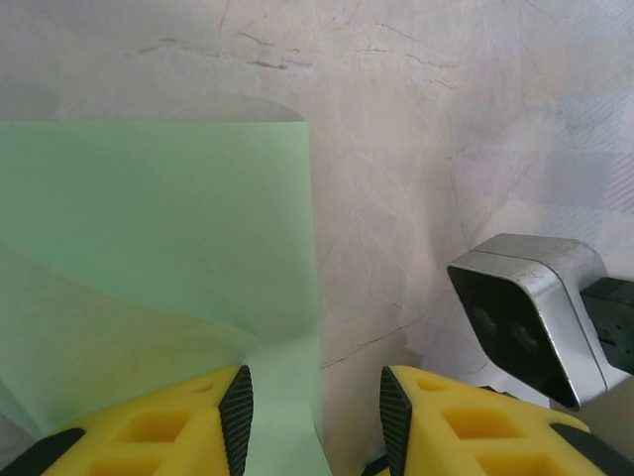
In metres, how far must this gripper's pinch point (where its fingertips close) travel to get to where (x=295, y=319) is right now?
0.018

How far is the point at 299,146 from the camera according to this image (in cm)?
9.4

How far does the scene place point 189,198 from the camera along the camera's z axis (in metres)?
0.078

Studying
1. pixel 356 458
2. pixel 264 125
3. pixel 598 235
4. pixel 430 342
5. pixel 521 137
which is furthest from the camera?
pixel 598 235

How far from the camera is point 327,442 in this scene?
121mm

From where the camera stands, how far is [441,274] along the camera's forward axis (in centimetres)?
14.9

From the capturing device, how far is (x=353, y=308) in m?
0.118

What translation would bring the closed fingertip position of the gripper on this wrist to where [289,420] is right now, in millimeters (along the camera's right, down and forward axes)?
(-7, 15, 15)

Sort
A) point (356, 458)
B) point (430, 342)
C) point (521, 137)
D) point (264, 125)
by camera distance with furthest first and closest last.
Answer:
point (521, 137) > point (430, 342) > point (356, 458) > point (264, 125)

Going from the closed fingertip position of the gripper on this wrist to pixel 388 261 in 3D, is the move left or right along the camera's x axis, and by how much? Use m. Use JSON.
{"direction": "right", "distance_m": 0.024}

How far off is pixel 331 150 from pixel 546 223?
0.172 meters

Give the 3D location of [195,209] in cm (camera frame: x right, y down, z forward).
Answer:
(-2.3, -0.6, 7.9)

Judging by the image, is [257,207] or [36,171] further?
[257,207]

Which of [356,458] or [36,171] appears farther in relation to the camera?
[356,458]

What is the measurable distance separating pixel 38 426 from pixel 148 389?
0.019 metres

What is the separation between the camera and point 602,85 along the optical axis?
24.3 cm

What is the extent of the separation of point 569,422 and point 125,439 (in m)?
0.073

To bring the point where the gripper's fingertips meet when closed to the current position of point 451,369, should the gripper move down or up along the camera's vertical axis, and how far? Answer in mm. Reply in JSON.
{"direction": "down", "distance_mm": 21}

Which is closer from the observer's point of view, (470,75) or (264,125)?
(264,125)

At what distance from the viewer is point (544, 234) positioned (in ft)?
0.712

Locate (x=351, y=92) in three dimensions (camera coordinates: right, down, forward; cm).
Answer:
(1.0, -3.9, 10.3)

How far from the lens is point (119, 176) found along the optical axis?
6.8 centimetres

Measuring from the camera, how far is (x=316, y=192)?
10.0cm

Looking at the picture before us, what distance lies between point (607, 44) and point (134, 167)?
288 millimetres

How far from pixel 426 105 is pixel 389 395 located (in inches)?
3.53

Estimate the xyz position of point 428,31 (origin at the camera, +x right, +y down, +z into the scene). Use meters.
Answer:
(0.036, -0.064, 0.119)

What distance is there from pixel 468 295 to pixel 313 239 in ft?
0.192
